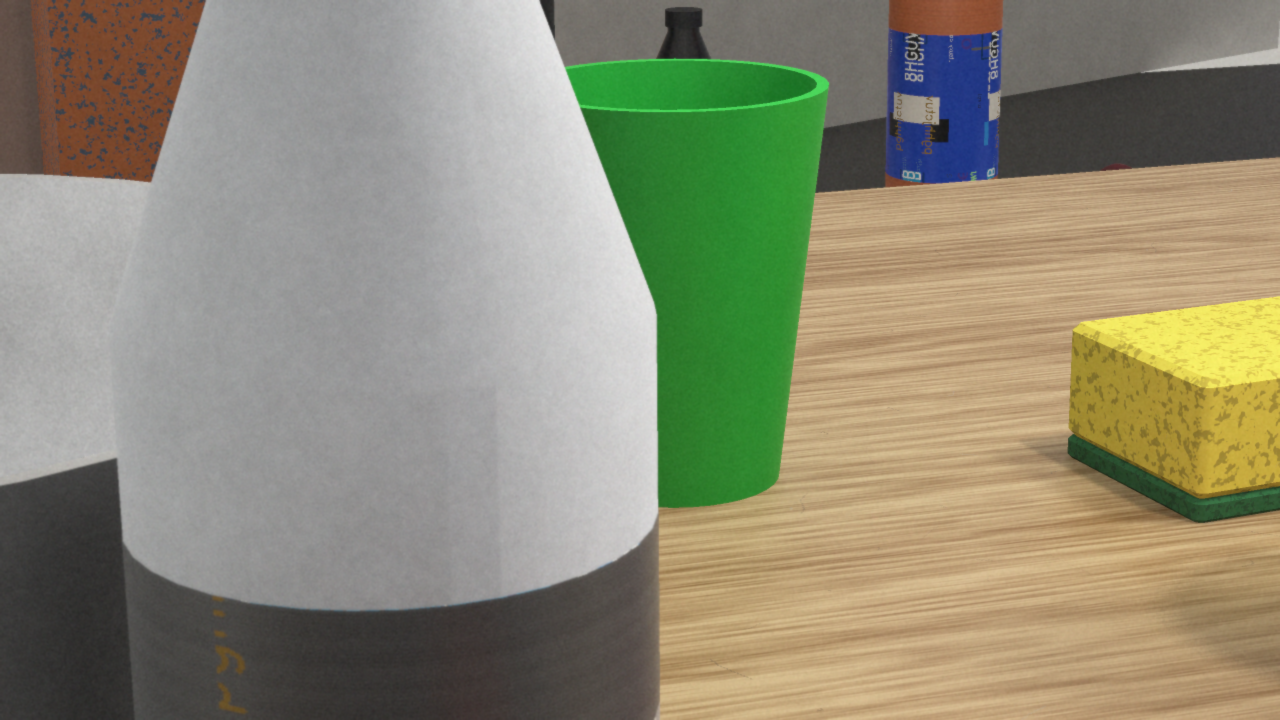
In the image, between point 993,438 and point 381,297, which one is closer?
point 381,297

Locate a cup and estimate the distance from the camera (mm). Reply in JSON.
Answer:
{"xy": [714, 249], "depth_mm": 598}

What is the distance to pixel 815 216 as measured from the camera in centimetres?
93.9

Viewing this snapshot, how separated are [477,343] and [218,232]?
0.094 ft

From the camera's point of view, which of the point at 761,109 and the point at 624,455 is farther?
the point at 761,109

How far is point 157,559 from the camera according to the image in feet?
0.85

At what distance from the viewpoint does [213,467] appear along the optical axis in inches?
9.88

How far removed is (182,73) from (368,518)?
325.2 cm

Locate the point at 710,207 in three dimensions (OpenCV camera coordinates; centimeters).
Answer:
(1.7, -3.7, 59.4)

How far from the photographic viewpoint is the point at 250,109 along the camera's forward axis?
0.25 metres

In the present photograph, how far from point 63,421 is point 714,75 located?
24.2 centimetres

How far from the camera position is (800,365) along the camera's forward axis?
0.74 metres

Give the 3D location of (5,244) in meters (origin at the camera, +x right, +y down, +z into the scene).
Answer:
(-0.118, -0.022, 0.462)

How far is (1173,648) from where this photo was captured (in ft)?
1.75

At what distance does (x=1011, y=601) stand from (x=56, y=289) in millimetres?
227

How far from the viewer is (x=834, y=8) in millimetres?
4765

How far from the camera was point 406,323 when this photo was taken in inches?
9.66

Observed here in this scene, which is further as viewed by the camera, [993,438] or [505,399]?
[993,438]
